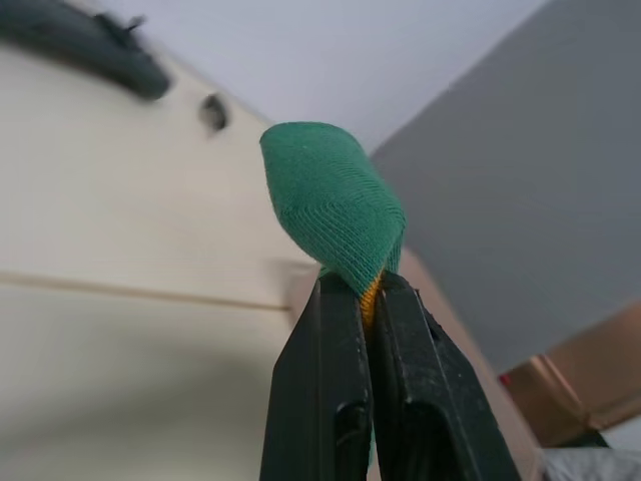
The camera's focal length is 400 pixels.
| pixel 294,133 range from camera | 4.5 in. |
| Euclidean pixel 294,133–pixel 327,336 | 2.7 in. |
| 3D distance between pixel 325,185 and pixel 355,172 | 0.4 in. |
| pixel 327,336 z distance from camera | 2.6 in. |
